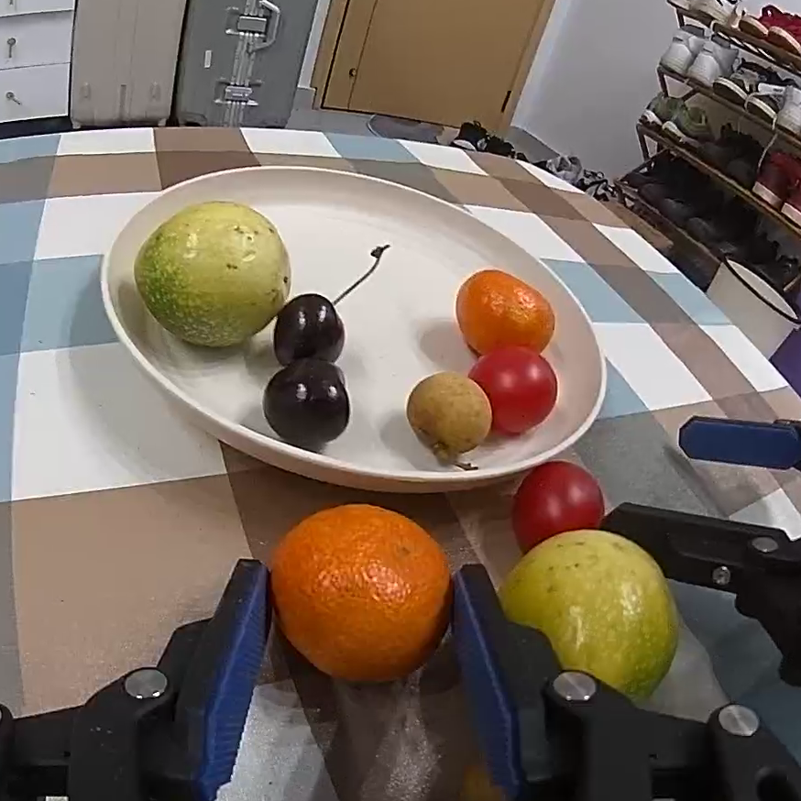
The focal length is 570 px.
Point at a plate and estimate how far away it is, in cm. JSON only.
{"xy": [332, 217], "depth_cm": 32.1}
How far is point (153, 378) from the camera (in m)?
0.172
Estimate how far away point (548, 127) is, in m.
2.685
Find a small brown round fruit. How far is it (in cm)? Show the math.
Location: (449, 412)
Opposite edges: (424, 378), (474, 446)
Apparent span = sqrt((474 - 424)^2 + (446 - 378)^2) = 84 px
Actual span: about 3.0 cm
Depth = focal length * actual span / apparent span = 570 * 3.0 / 84 = 20.4 cm
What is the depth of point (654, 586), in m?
0.120
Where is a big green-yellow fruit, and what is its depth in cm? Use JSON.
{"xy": [602, 602], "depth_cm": 11.7}
